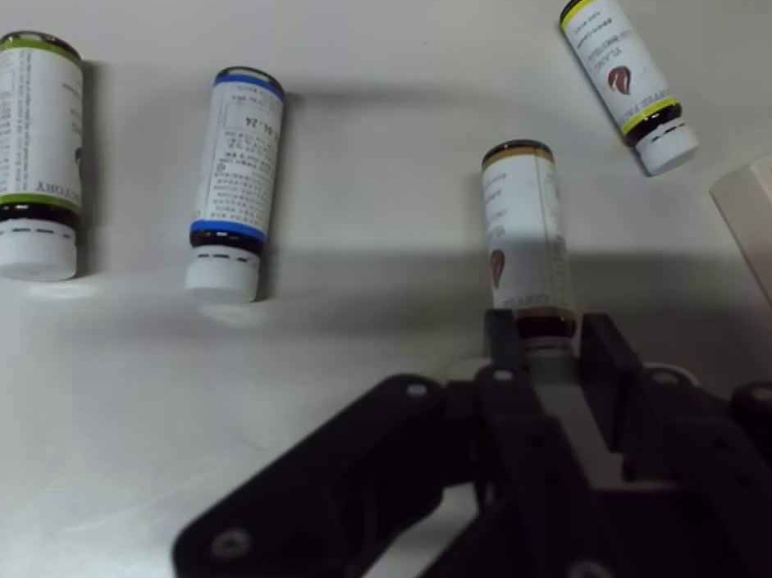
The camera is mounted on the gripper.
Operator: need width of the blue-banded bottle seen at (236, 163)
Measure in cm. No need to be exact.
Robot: 2 centimetres
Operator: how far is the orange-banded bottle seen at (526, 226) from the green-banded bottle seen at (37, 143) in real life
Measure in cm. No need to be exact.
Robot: 15 centimetres
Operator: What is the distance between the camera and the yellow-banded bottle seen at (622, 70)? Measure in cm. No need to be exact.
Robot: 24 centimetres
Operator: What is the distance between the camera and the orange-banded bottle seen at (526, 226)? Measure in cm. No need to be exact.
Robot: 19 centimetres
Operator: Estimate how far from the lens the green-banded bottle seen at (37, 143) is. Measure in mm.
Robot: 182 millimetres
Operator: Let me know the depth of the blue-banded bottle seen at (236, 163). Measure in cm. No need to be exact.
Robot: 19 centimetres
